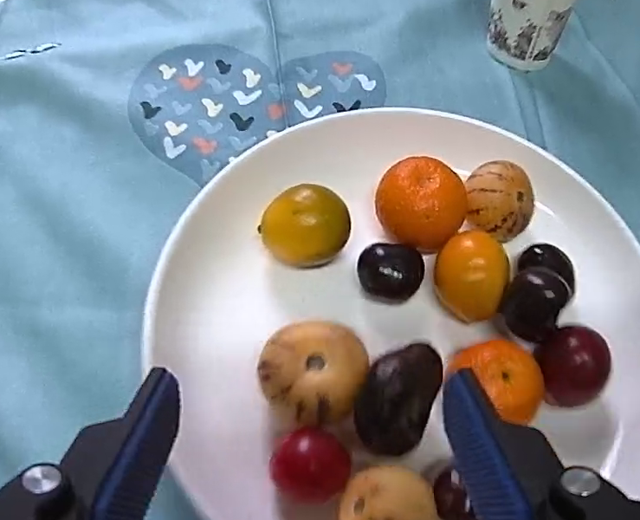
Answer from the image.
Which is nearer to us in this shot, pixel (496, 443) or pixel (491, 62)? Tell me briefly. Closer: pixel (496, 443)
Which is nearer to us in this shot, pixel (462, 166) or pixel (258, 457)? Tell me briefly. Closer: pixel (258, 457)
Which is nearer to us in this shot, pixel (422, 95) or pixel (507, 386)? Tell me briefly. Closer: pixel (507, 386)
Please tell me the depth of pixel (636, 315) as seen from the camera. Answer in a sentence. Its depth is about 9.6in.
